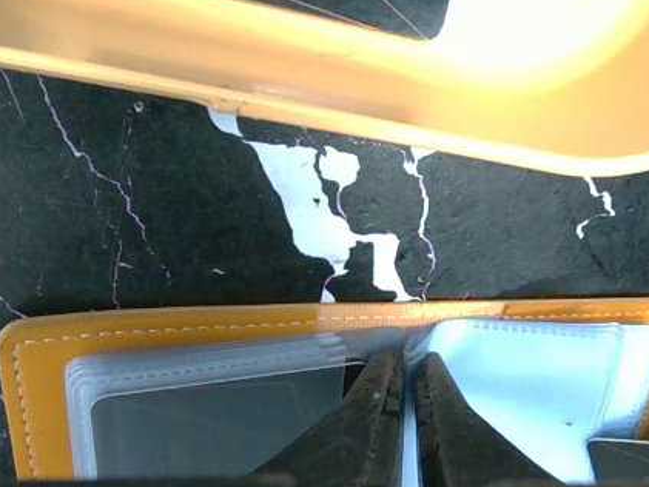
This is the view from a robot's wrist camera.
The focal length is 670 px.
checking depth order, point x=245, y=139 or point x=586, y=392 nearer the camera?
point x=245, y=139
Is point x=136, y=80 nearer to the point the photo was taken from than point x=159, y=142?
yes
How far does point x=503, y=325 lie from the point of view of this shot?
approximately 147 millimetres
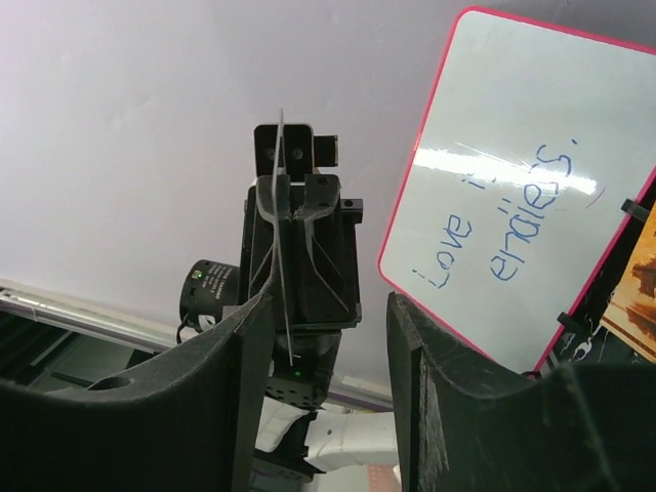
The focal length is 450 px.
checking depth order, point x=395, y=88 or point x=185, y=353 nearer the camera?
point x=185, y=353
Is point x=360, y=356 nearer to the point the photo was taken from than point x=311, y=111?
no
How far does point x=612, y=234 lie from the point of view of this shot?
approximately 472 millimetres
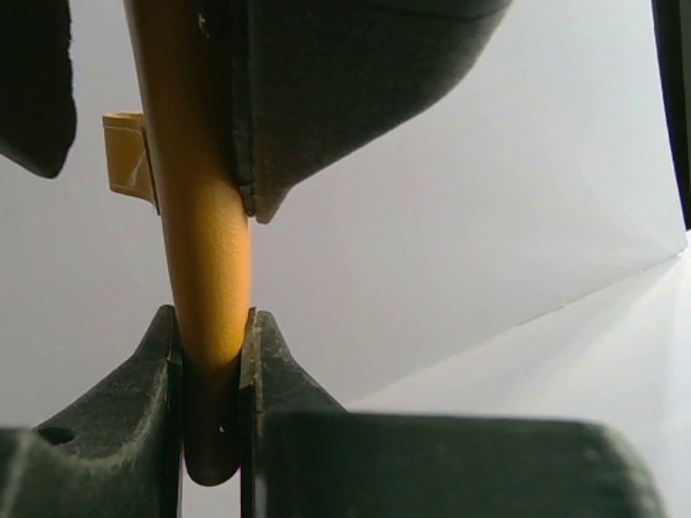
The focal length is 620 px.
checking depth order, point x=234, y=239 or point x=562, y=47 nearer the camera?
point x=234, y=239
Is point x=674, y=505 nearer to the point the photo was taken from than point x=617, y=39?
yes
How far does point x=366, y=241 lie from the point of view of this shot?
approximately 734 millimetres
